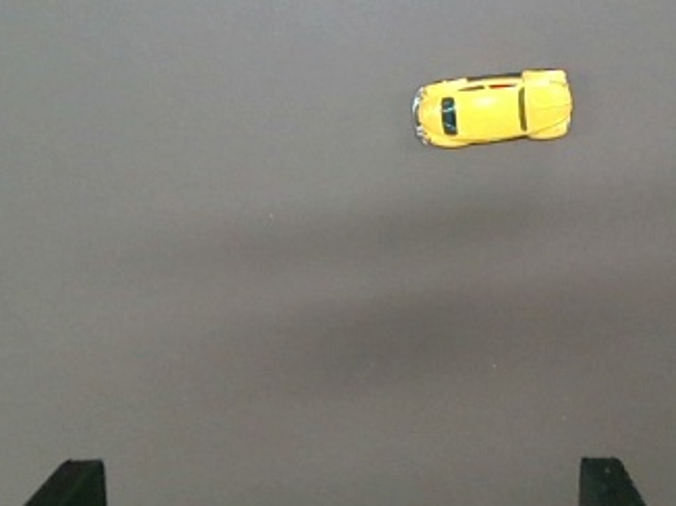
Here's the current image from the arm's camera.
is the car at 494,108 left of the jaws no
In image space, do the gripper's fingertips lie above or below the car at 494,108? below
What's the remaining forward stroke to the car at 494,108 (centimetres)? approximately 38.9 cm
